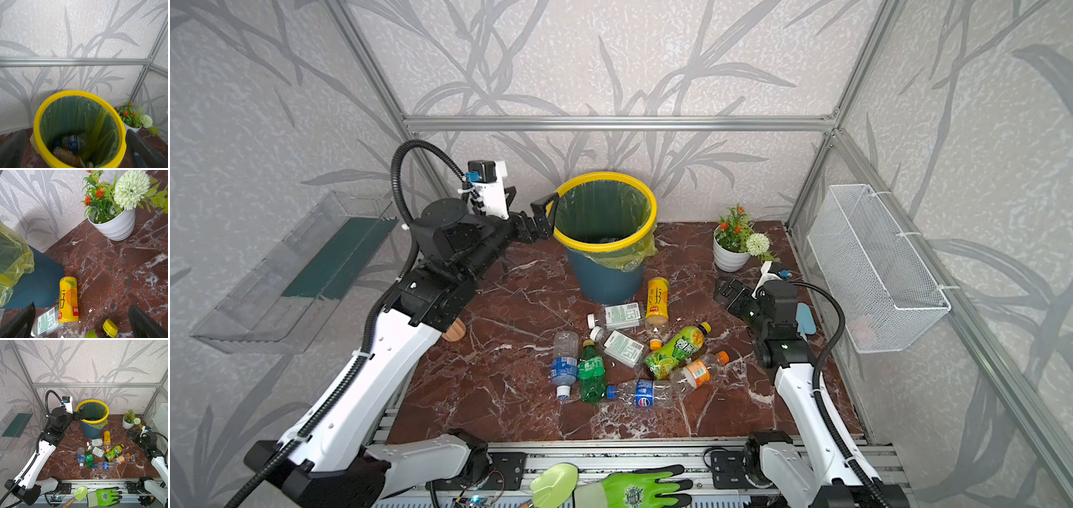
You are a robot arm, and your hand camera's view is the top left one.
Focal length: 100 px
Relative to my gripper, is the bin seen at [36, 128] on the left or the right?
Left

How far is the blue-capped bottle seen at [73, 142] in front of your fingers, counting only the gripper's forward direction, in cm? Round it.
21 cm

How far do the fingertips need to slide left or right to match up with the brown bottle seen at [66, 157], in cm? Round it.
Left by 3 cm

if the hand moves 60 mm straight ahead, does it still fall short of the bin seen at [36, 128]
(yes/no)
Yes

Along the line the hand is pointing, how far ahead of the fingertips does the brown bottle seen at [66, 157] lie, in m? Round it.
0.13 m

